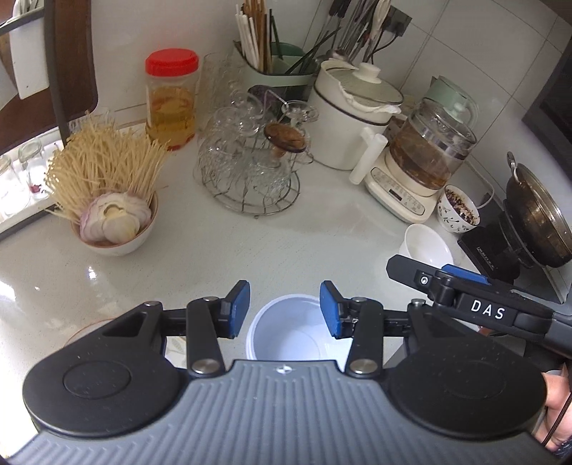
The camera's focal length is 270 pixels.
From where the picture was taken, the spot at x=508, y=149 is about 70.7 cm away.
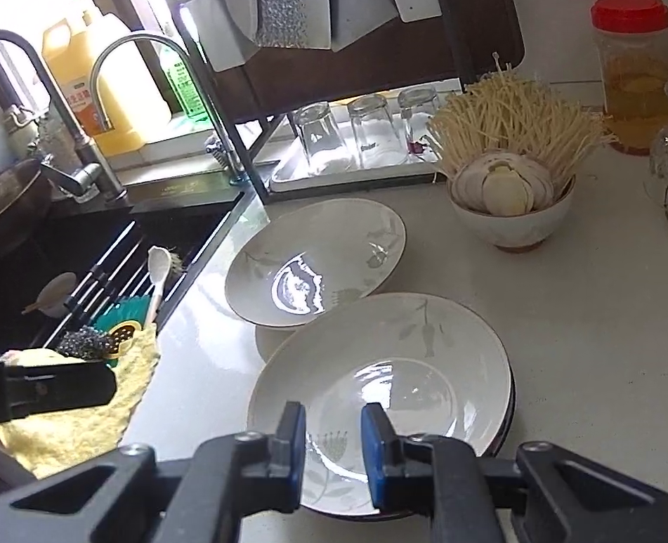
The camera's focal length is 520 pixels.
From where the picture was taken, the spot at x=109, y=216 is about 87.7 cm away.
